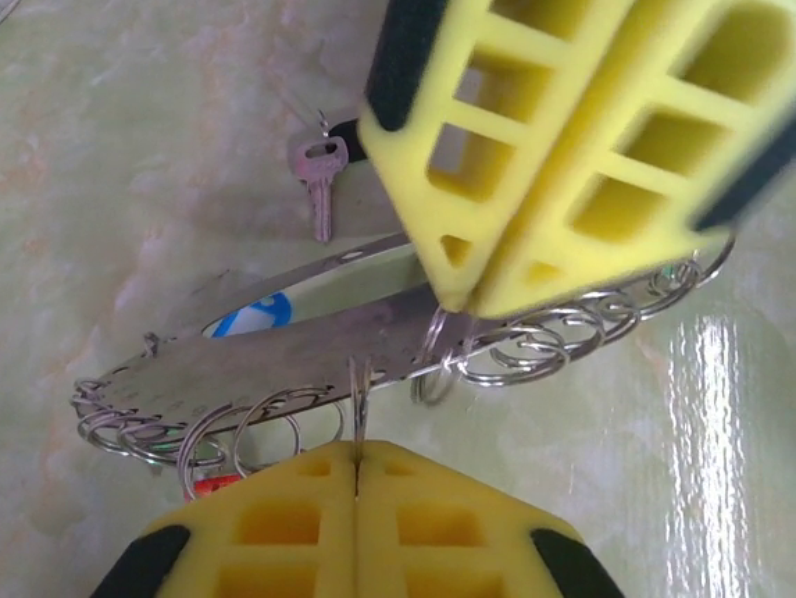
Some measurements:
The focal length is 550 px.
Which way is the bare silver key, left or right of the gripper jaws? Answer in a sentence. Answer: To center on the bare silver key, the arm must translate left.
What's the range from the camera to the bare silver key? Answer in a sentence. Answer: The z-distance from the camera to the bare silver key is 24.2cm.
